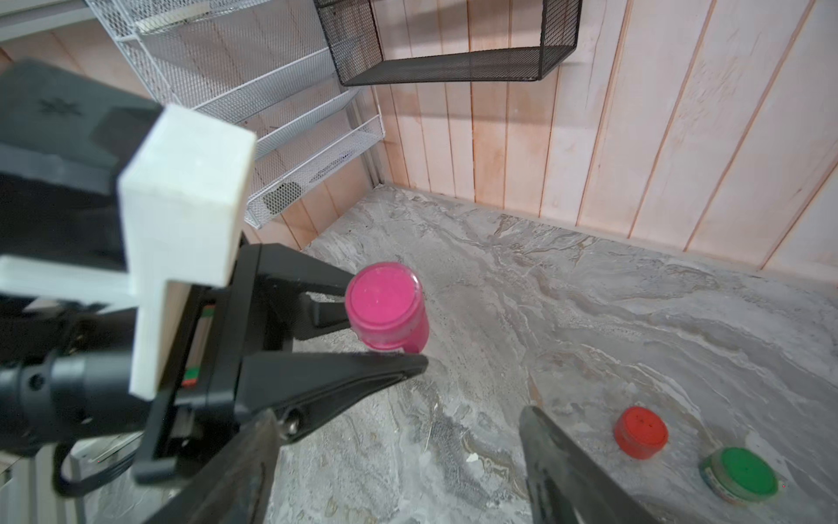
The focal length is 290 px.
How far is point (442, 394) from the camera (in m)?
0.365
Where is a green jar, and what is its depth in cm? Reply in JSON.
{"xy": [737, 474], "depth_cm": 23.3}
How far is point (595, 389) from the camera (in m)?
0.326
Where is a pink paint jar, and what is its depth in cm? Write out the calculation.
Position in the image: (397, 304)
Opposite edges: (348, 317), (423, 303)
Size in pixels = √((423 - 348)² + (317 - 303)²) = 76 px
Actual size ≈ 3.1 cm
Distance = focal length · actual size / size in pixels = 290 · 3.1 / 76 = 11.8 cm
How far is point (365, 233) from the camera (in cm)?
64.8
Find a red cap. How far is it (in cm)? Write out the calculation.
Position in the image: (641, 433)
Opposite edges: (622, 450), (657, 415)
Size in pixels = √((657 - 622)² + (450 - 415)²) = 49 px
Actual size ≈ 4.4 cm
Distance = focal length · actual size / size in pixels = 290 · 4.4 / 49 = 26.0 cm
